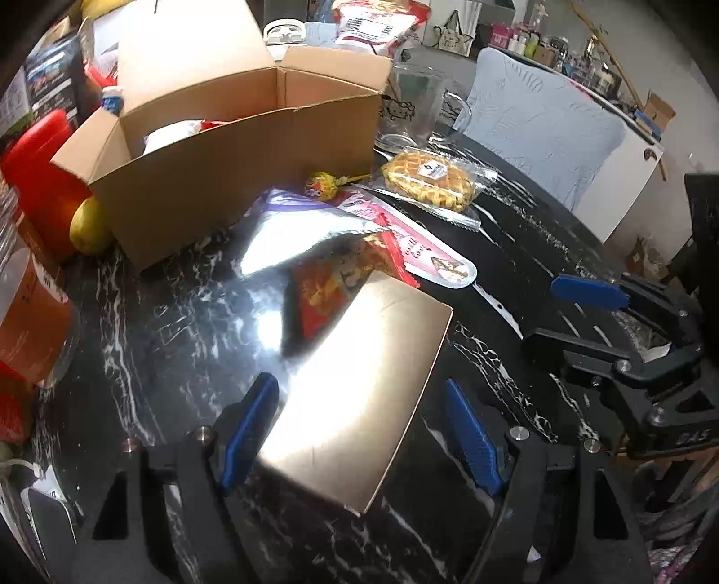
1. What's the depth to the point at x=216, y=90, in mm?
250 millimeters
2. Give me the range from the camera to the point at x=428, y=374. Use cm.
11.4 centimeters
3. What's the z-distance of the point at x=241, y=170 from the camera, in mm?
162 millimeters
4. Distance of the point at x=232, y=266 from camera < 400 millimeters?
yes
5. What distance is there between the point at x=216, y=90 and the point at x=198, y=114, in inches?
1.6 inches
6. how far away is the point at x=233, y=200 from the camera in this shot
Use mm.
178 millimeters
